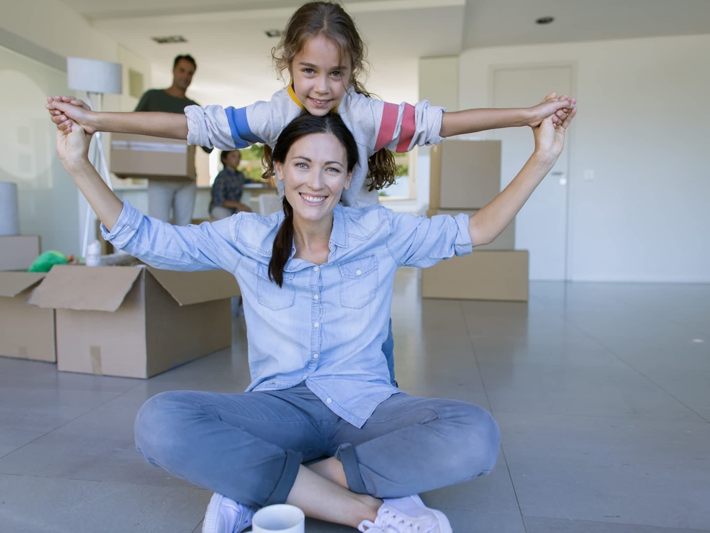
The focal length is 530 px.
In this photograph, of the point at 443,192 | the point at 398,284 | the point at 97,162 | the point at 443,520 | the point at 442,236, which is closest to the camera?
the point at 443,520

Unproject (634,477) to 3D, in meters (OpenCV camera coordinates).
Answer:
(0.63, 0.47, 1.19)

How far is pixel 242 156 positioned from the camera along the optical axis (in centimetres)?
1191

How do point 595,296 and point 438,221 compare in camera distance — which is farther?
point 595,296

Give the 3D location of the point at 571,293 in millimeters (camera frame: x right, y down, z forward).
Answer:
(1868, 235, 4574)

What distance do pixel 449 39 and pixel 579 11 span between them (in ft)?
3.99

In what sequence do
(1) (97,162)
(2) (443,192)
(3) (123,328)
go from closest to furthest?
(3) (123,328) < (1) (97,162) < (2) (443,192)

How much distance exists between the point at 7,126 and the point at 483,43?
14.9ft

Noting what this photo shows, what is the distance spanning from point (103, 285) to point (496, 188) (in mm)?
3084

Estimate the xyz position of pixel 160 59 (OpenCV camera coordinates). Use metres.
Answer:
(-2.26, -2.40, 6.15)

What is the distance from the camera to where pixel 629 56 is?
216 inches

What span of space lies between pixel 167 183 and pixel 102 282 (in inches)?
58.9

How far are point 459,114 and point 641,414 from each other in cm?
107

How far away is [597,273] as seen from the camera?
18.8ft

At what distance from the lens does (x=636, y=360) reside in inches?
87.7

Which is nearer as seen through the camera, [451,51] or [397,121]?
[397,121]

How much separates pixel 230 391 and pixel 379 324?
857mm

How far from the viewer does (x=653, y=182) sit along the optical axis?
18.3 feet

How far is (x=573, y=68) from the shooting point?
559 centimetres

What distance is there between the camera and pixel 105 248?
4.04m

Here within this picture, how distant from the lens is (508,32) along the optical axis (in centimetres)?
532

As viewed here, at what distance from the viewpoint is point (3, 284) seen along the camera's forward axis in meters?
2.04

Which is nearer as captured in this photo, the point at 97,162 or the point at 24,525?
the point at 24,525
